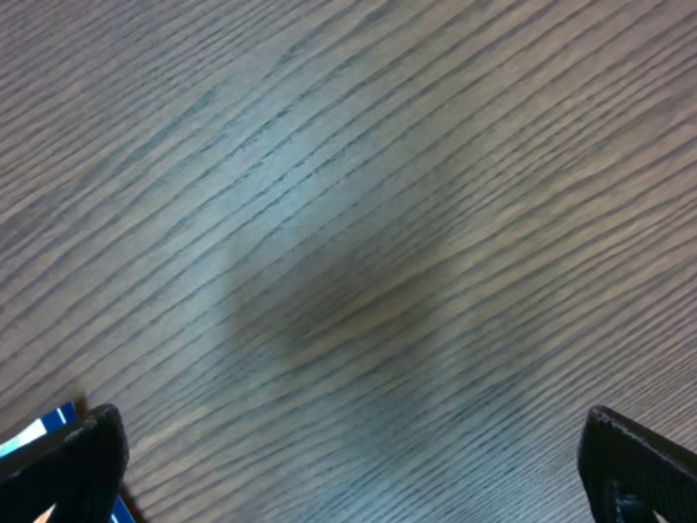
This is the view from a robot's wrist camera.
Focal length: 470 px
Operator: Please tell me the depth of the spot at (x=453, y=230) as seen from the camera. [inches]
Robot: 9
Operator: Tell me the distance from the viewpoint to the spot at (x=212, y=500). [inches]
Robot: 9
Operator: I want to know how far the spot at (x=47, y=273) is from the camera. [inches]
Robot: 8
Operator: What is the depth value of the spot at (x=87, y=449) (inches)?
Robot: 3
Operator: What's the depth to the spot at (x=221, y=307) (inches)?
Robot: 9
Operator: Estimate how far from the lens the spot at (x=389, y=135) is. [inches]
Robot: 9
